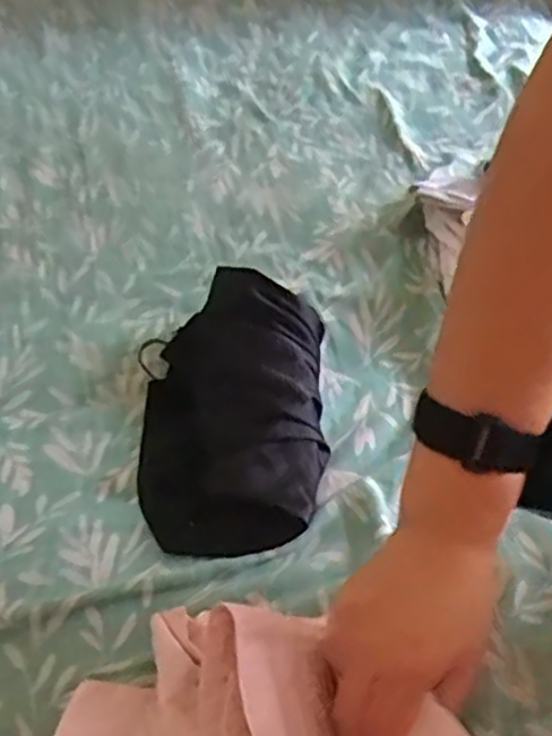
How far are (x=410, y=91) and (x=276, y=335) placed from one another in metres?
0.448

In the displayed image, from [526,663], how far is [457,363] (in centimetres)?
19.1

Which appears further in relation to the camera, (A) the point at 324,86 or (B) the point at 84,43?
(B) the point at 84,43

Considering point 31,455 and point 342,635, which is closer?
point 342,635

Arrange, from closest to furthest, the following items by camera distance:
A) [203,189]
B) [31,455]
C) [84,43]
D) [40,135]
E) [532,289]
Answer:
1. [532,289]
2. [31,455]
3. [203,189]
4. [40,135]
5. [84,43]

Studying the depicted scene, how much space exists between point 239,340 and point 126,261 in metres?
0.207

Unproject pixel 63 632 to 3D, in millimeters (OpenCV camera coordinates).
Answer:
(-133, 168, 472)

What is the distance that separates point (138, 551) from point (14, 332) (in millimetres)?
250

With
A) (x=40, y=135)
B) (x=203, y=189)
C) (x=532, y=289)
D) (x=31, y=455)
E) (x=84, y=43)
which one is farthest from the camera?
(x=84, y=43)

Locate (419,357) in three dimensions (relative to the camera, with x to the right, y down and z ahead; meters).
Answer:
(0.116, -0.004, 0.622)

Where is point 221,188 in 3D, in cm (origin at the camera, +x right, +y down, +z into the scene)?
(-4.9, -16.3, 79.7)

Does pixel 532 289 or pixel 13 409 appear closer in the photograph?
pixel 532 289

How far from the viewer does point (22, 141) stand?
0.916 meters

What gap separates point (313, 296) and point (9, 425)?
266 mm

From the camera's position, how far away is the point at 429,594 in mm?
367

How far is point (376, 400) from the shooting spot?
0.595m

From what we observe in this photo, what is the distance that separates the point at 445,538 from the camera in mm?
376

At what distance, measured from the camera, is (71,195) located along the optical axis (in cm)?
81.2

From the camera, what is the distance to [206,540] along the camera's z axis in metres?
0.515

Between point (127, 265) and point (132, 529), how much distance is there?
0.967ft

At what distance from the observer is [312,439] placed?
0.536 meters

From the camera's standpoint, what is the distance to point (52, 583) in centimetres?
50.1

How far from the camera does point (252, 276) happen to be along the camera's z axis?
61.3 cm
